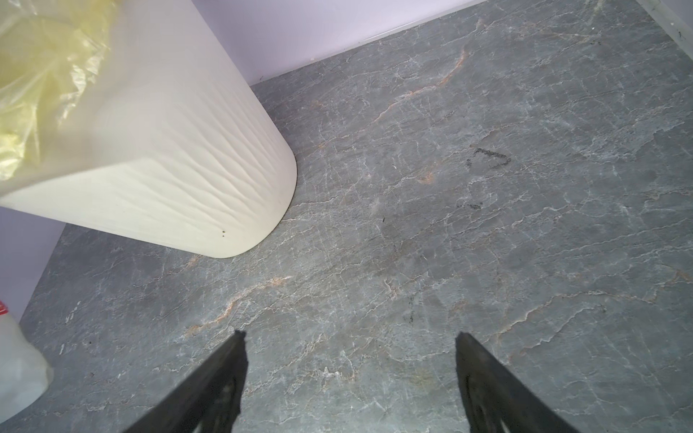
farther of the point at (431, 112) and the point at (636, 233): the point at (431, 112)
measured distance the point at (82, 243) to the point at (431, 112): 723 mm
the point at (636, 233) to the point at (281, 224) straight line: 399 mm
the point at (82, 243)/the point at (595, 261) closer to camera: the point at (595, 261)
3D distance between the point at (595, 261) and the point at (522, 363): 116 mm
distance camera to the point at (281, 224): 363 mm
